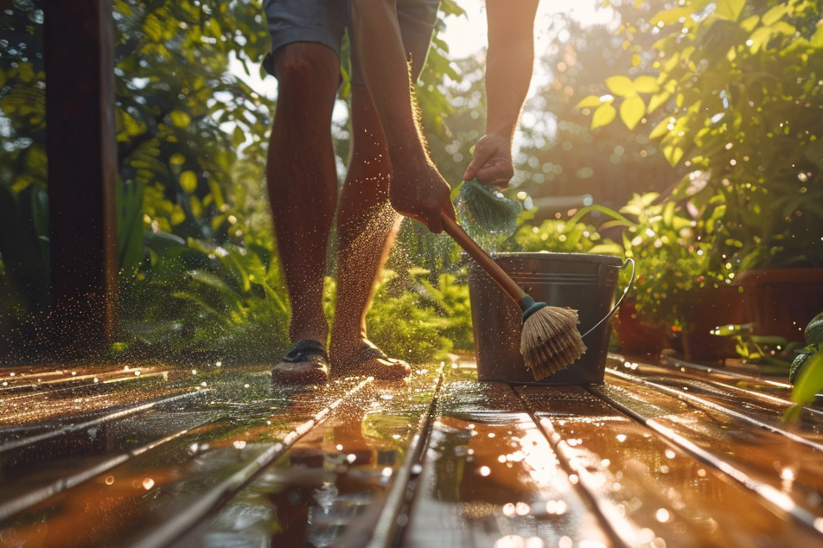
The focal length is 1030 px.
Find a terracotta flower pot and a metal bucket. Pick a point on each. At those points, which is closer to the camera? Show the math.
Terracotta flower pot: pixel (788, 298), depth ≈ 219.9 cm
Metal bucket: pixel (554, 289), depth ≈ 178.6 cm
Comparison: 178.6 < 219.9
Closer: metal bucket
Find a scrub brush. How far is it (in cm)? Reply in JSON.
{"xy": [539, 317], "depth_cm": 158.8}
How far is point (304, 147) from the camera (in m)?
1.857
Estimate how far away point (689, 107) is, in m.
2.499
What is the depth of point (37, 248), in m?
2.692
